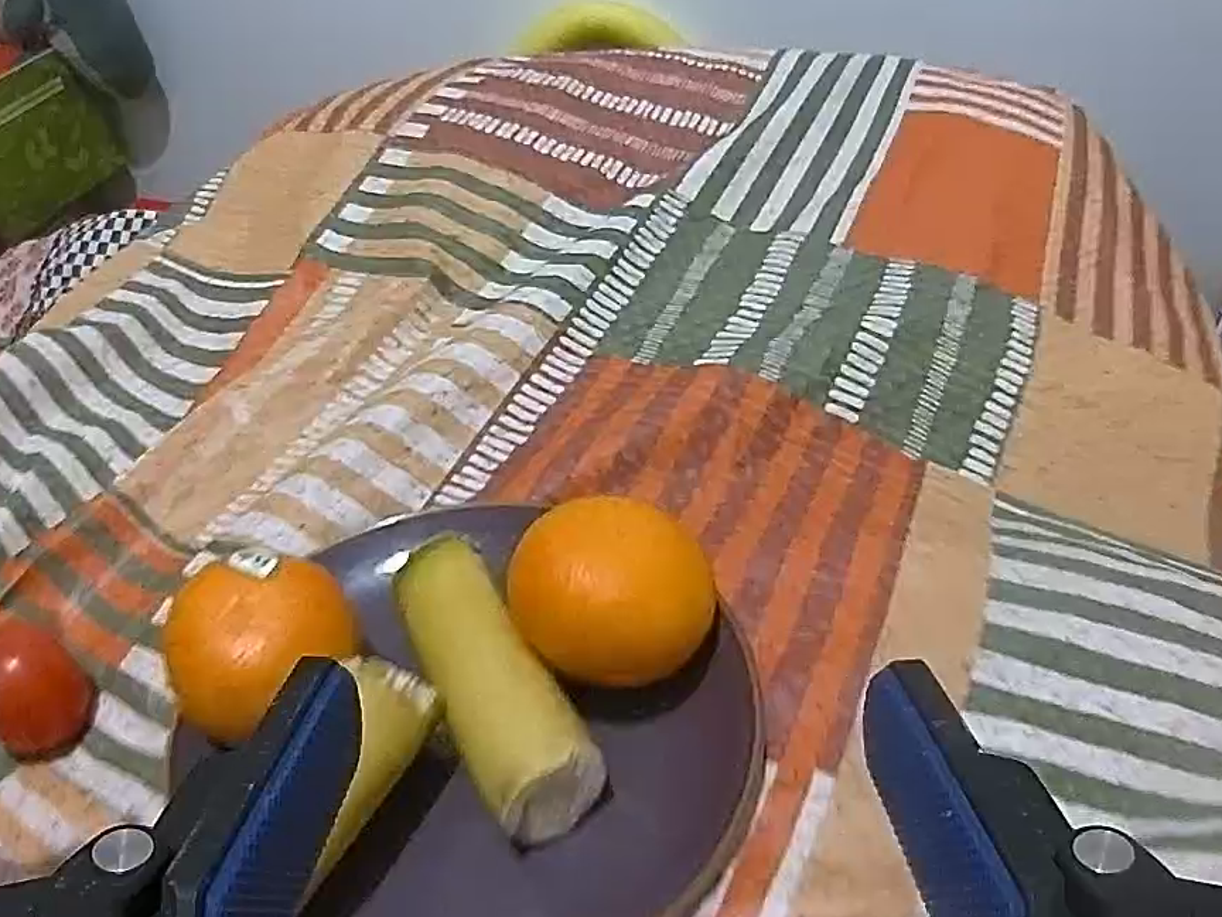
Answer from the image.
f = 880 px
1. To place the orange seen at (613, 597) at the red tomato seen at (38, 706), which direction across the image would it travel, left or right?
Left
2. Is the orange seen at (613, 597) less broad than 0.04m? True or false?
False
